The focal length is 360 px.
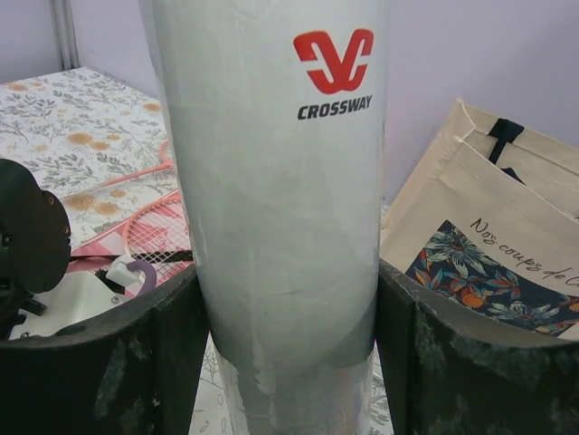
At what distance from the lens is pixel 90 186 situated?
0.553 meters

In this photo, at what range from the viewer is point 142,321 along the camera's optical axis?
82 millimetres

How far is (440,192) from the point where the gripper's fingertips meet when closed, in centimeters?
35.3

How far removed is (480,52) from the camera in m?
0.538

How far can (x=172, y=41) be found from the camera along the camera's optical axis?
76 mm

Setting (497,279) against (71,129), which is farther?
(71,129)

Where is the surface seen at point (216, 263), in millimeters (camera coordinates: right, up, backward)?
(-21, -12, -98)

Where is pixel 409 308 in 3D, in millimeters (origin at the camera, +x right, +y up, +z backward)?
(31, -23, -95)

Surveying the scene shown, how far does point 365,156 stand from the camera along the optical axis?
91mm

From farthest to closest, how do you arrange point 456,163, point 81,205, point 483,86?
1. point 483,86
2. point 81,205
3. point 456,163

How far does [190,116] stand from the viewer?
0.082m

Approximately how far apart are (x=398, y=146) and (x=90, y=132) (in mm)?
582

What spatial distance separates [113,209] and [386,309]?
51.0cm

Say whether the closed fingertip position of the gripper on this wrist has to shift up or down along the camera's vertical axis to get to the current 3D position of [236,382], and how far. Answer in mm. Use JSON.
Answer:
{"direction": "down", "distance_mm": 34}

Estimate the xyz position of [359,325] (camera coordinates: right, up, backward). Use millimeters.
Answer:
(21, -33, -111)

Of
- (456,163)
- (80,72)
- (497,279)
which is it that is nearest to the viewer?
(456,163)

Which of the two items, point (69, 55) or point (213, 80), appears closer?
point (213, 80)

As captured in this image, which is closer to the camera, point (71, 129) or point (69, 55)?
point (71, 129)

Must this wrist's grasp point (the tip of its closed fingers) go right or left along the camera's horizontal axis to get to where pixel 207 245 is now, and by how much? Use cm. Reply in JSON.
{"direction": "left", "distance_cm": 2.2}

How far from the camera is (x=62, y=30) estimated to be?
31.97 inches

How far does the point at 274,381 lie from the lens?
0.355ft

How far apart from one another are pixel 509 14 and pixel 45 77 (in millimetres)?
899

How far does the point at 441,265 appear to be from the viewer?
0.504 m

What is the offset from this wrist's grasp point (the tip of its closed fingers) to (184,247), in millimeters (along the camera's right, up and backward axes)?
(-149, -17, -343)

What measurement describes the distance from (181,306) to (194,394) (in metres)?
0.036

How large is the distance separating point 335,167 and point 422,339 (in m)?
0.047

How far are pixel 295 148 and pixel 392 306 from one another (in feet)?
0.203
